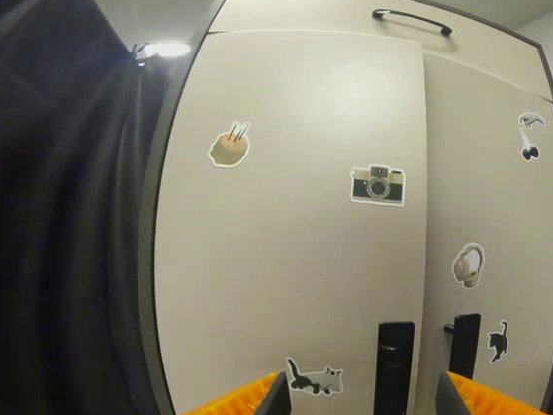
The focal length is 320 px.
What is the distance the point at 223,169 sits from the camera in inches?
11.37

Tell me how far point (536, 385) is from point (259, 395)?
17.05 inches

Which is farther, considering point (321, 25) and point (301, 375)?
point (321, 25)

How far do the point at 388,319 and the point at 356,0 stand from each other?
0.477 meters

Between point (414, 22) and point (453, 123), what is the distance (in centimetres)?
19.9

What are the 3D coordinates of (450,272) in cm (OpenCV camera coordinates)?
(18.1, 7.8, 29.0)

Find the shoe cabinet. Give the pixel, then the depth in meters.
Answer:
(347, 273), 0.269 meters

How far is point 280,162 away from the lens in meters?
0.289

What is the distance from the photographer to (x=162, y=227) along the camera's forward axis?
11.01 inches

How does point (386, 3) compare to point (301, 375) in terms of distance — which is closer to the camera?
point (301, 375)

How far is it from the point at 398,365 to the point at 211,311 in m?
0.183

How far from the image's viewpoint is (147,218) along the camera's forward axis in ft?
0.925

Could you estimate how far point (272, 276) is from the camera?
0.270m

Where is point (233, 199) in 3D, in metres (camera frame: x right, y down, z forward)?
(-0.039, -0.008, 0.283)

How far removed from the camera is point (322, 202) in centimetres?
28.1

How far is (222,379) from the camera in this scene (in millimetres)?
253

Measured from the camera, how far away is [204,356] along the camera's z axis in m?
0.258
